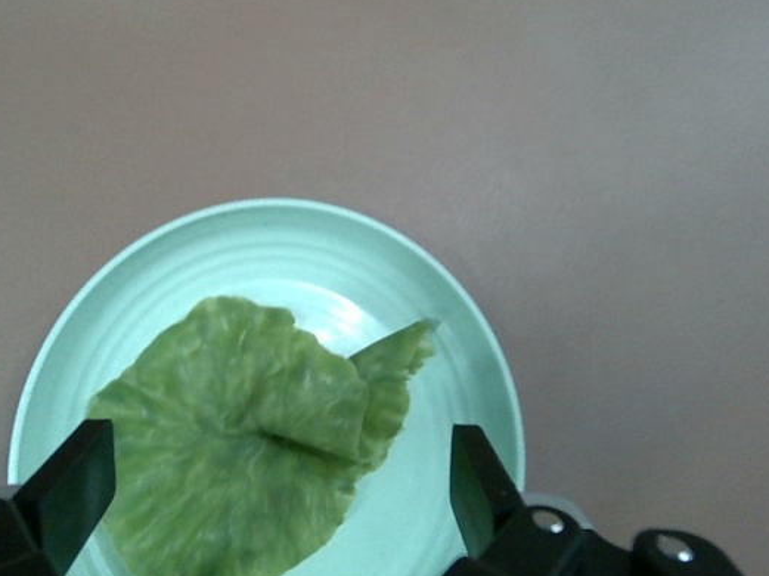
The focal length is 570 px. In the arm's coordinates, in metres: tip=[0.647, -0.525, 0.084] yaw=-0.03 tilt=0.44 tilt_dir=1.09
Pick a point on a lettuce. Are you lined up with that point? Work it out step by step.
Lettuce: at (256, 452)
Going straight down, the gripper lands at: (259, 441)
Offset right in the picture ≈ -0.002 m
Offset up in the picture ≈ -0.004 m
Picture right, in the arm's axes = (cos(yaw), sin(yaw)) = (cos(-0.03), sin(-0.03)) = (1.000, -0.030)
Picture up, in the arm's axes = (-sin(yaw), cos(yaw)) = (0.030, 1.000)
Move = offset right × picture right + offset up × picture up = -0.002 × (1.000, -0.030) + (-0.004) × (0.030, 1.000) = (-0.002, -0.004) m
Target = tip + move = (0.647, -0.525) + (-0.002, -0.004) = (0.645, -0.529) m
Distance to move = √((-0.002)² + (-0.004)²) = 0.004 m
Lined up (within 0.02 m)? 0.004 < 0.02, so yes
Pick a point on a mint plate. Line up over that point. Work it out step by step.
Mint plate: at (272, 216)
Going straight down, the gripper lands at: (259, 441)
Offset right in the picture ≈ 0.003 m
Offset up in the picture ≈ 0.097 m
Picture right, in the arm's axes = (cos(yaw), sin(yaw)) = (cos(-0.03), sin(-0.03)) = (1.000, -0.030)
Picture up, in the arm's axes = (-sin(yaw), cos(yaw)) = (0.030, 1.000)
Move = offset right × picture right + offset up × picture up = 0.003 × (1.000, -0.030) + 0.097 × (0.030, 1.000) = (0.006, 0.097) m
Target = tip + move = (0.647, -0.525) + (0.006, 0.097) = (0.653, -0.428) m
Distance to move = √(0.006² + 0.097²) = 0.097 m
Lined up before the move (within 0.02 m)? 0.097 ≥ 0.02, so no
